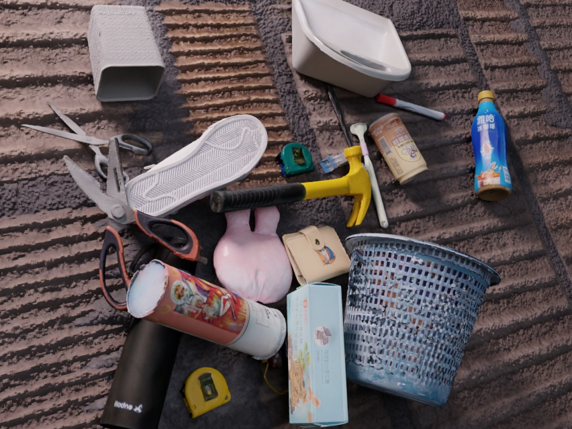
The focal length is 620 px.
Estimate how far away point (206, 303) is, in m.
0.734
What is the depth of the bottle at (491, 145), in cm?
115.7
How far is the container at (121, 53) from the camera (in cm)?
90.1
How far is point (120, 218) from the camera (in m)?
0.759
